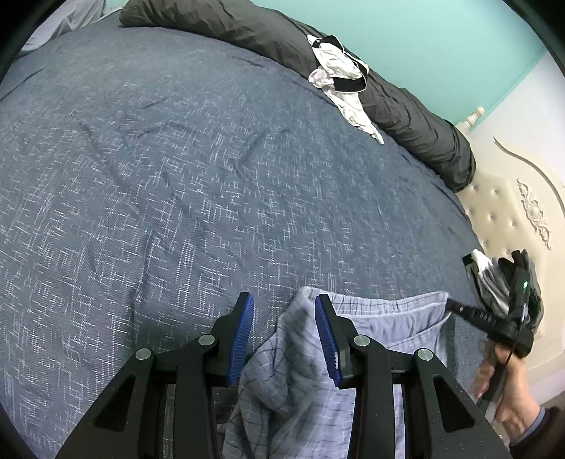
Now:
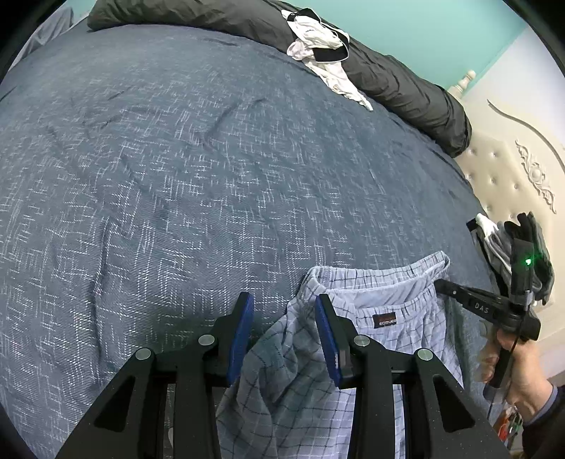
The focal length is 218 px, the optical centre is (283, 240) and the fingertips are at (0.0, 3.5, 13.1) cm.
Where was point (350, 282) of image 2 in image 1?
[353, 307]
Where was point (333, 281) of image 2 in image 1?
[340, 304]
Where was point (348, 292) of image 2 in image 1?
[353, 316]
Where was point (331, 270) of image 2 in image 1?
[339, 296]
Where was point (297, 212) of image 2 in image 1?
[315, 244]
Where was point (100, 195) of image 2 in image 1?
[142, 207]
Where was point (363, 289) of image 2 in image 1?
[366, 314]
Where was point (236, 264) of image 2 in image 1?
[265, 286]
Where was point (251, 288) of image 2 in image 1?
[276, 307]
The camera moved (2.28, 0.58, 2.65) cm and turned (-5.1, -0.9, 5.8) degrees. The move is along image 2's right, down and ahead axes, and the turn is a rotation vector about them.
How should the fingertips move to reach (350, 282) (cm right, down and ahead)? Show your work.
In image 1: (353, 307)
Lens distortion: too large to triangulate
Depth ≈ 17.2 cm
Right of the camera ≈ 5.5 cm
Down from the camera ≈ 3.5 cm
Offset = (right, down, depth) − fingertips = (5.5, 3.5, 17.2) − (0.0, 3.5, 13.1) = (5.5, 0.0, 4.1) cm
Between the fingers? no
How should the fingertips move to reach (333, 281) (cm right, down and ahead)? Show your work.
In image 1: (340, 304)
Lens distortion: too large to triangulate
Depth ≈ 16.8 cm
Right of the camera ≈ 4.0 cm
Down from the camera ≈ 3.3 cm
Offset = (right, down, depth) − fingertips = (4.0, 3.3, 16.8) − (0.0, 3.5, 13.1) = (4.0, -0.2, 3.7) cm
Between the fingers? no
